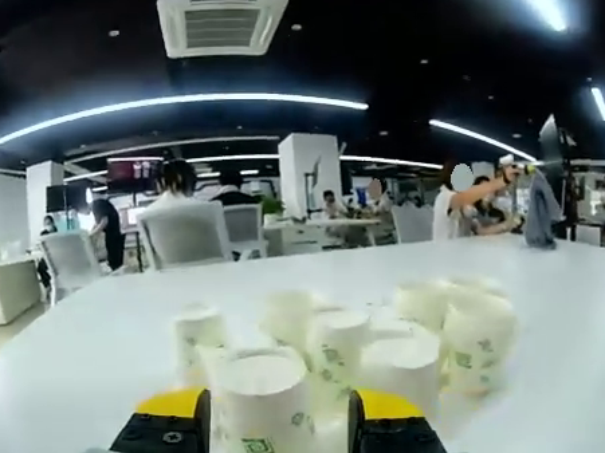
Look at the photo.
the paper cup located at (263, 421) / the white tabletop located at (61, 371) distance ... 0.31 metres.
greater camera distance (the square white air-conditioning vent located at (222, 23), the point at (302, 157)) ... The point at (302, 157).
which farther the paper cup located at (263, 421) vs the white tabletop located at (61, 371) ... The white tabletop.
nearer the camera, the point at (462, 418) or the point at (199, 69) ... The point at (462, 418).
